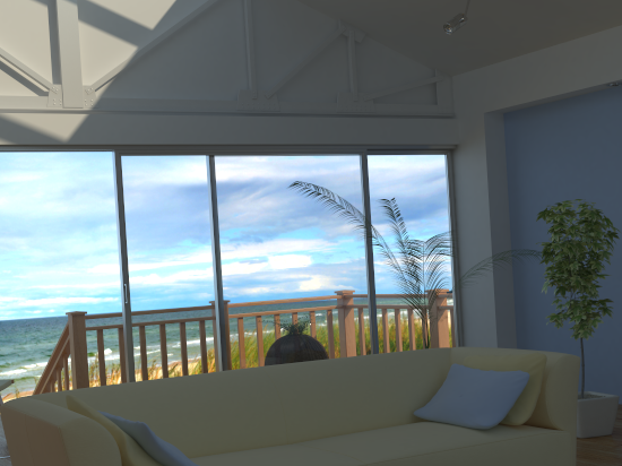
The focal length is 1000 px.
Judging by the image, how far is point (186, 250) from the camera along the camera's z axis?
6.99 meters

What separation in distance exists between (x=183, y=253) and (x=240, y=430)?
2.80 m

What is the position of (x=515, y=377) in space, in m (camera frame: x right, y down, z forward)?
(0.89, 0.64, 4.47)

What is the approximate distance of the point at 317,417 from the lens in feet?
14.9

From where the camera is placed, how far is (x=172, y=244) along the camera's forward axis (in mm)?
6937

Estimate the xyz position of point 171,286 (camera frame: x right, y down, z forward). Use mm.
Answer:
(-971, 373, 6910)

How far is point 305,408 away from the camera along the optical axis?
4.54 meters

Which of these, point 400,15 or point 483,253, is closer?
point 400,15

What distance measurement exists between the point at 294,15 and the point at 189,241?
1.92m

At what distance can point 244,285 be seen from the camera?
721 centimetres

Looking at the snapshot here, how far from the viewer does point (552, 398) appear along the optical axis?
14.7 ft

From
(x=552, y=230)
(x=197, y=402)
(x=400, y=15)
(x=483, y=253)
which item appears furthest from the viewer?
(x=483, y=253)

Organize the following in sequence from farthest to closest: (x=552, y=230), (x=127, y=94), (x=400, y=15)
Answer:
(x=400, y=15), (x=127, y=94), (x=552, y=230)

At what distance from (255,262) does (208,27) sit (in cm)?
171

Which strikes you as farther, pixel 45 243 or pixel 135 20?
pixel 45 243

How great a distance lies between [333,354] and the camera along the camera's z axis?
298 inches

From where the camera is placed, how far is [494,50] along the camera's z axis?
7.63m

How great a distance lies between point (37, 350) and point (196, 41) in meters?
6.95

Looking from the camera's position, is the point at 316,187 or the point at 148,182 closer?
the point at 148,182

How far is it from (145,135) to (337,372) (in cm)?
275

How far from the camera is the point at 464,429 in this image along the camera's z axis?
173 inches

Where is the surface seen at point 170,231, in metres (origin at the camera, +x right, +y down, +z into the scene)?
(-0.98, -0.01, 6.93)

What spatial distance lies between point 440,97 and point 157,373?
3.23 meters
